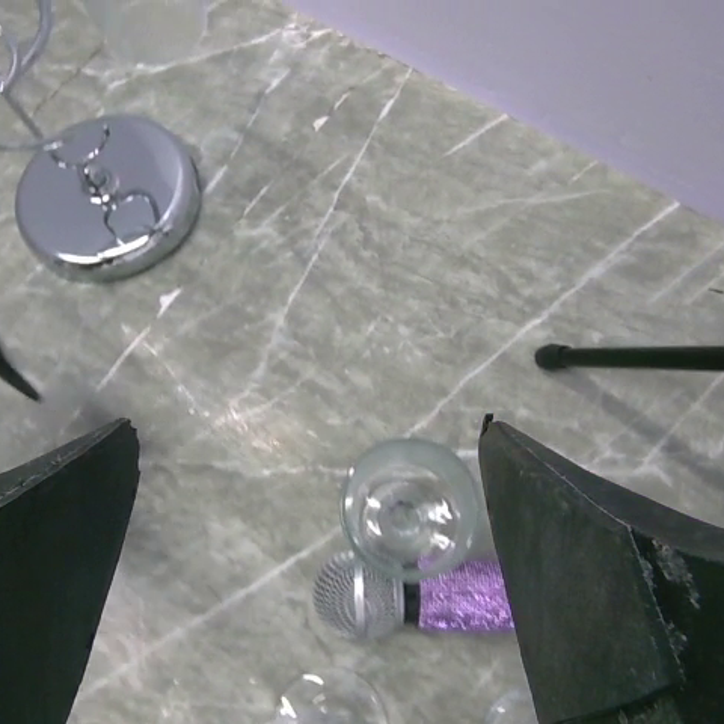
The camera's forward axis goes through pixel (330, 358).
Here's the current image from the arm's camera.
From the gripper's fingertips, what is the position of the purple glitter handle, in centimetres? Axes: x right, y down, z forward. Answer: 8.1, 11.7, 18.3
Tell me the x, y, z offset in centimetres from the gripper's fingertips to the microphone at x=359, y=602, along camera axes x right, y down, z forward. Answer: 2.2, 11.8, 18.1
